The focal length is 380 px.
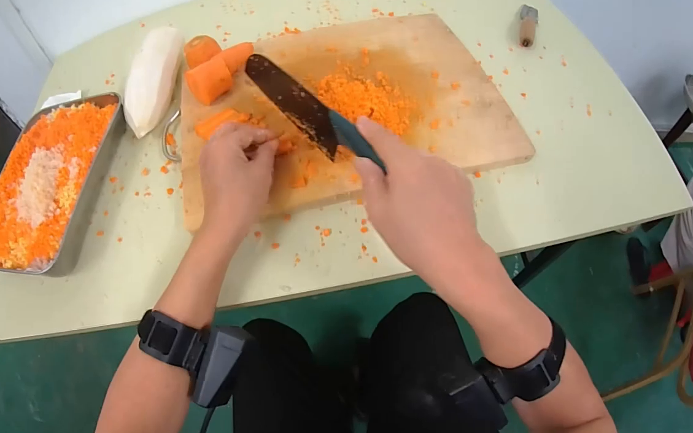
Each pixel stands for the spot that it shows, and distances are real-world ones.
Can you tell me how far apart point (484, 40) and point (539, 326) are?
43.4cm

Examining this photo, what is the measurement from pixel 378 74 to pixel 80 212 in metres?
0.373

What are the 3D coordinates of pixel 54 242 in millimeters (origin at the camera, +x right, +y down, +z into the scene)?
(-303, 19, 309)

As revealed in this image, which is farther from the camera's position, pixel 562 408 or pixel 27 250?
pixel 27 250

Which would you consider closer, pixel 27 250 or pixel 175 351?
pixel 175 351

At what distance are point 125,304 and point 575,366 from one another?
41.5 cm

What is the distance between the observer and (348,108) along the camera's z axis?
39.4 centimetres

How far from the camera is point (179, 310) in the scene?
10.60 inches

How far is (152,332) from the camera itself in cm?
25.8

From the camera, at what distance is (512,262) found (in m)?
1.133

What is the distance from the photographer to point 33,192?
0.318 metres

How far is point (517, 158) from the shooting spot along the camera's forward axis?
1.255ft

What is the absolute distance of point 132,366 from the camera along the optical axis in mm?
249

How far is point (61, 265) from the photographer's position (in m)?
0.309

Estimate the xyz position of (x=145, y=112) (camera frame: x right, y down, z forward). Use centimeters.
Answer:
(-23.6, -13.2, 39.6)

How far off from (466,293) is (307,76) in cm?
31.5

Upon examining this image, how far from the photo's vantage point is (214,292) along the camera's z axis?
294mm

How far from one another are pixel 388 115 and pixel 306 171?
0.360 ft

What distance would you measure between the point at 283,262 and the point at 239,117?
6.82 inches

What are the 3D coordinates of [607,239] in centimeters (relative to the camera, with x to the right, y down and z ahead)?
(96.7, 5.1, 114.6)
